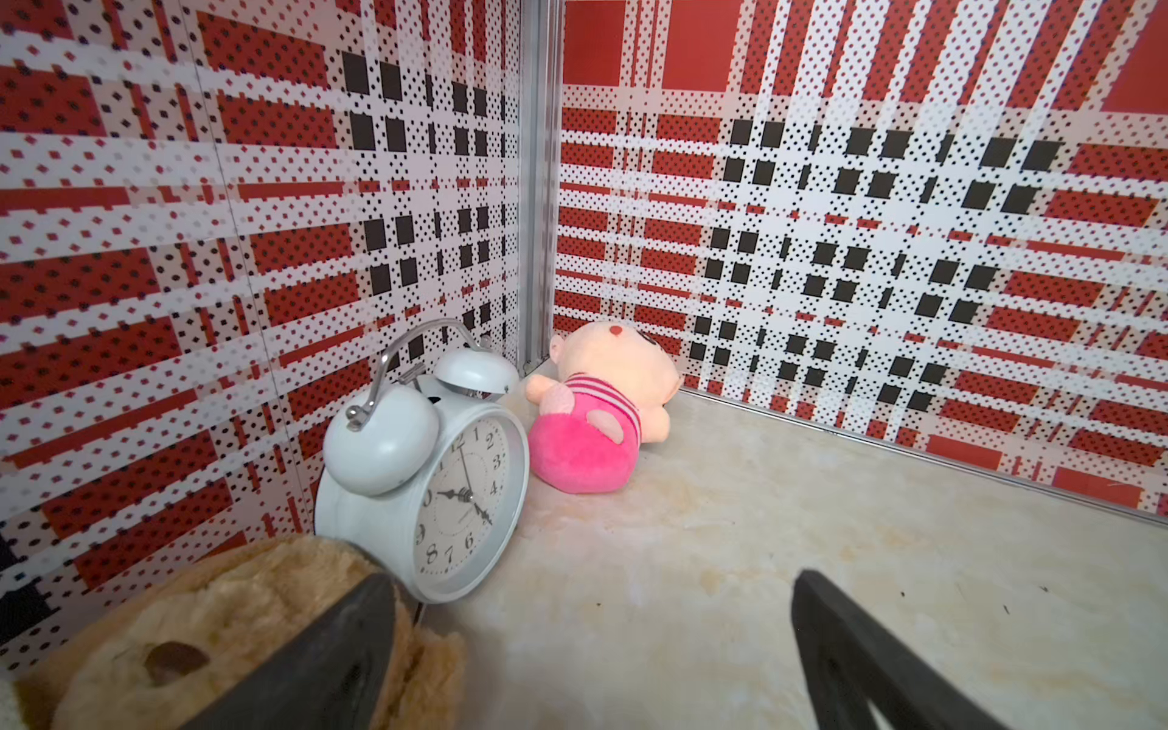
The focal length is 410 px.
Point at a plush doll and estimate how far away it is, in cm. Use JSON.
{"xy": [602, 412], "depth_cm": 30.4}
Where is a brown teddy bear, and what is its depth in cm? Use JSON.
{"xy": [245, 599], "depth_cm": 14.1}
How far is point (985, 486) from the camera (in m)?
0.389
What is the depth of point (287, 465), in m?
0.299
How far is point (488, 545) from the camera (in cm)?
25.6
